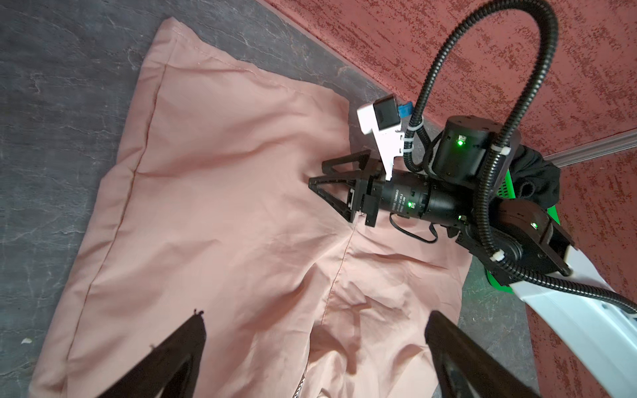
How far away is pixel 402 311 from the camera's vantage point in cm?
36.4

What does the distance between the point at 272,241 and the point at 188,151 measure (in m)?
0.150

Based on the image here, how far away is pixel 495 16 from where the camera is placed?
0.389 metres

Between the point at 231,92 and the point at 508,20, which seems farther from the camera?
the point at 508,20

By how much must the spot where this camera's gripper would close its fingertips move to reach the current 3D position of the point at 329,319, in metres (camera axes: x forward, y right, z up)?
(0.210, 0.019, -0.103)

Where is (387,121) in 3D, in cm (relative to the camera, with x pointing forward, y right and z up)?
(26.7, 8.5, 8.5)

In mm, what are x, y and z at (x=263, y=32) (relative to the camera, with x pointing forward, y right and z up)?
(381, -89, 263)

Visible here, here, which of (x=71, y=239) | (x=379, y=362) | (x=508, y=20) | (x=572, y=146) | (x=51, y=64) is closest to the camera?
(x=71, y=239)

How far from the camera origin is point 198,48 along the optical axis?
314 millimetres

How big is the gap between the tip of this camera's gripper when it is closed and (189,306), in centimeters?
21.0

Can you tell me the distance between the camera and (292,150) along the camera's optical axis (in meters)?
0.355

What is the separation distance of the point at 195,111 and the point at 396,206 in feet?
0.947

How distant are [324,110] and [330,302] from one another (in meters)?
0.302

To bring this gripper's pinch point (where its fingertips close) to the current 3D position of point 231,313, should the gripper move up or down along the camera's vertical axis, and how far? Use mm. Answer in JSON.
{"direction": "down", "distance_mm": 75}

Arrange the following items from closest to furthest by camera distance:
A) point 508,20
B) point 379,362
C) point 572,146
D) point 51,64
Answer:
point 51,64 → point 379,362 → point 508,20 → point 572,146

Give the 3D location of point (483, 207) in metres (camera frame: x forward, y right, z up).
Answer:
(0.234, 0.175, -0.010)

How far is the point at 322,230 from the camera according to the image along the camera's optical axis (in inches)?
13.66

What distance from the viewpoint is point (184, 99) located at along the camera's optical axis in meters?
0.289

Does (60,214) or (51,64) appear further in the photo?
(51,64)

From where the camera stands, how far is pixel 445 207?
280 mm

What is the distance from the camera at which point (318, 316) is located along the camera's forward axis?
296 millimetres

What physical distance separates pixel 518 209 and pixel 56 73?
509mm

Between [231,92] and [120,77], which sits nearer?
[120,77]

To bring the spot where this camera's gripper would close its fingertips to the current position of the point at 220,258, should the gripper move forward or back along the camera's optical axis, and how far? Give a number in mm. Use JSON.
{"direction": "forward", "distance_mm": 174}

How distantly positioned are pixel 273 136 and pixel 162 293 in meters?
0.232

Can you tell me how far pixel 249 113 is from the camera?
331 millimetres

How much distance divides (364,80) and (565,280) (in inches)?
17.28
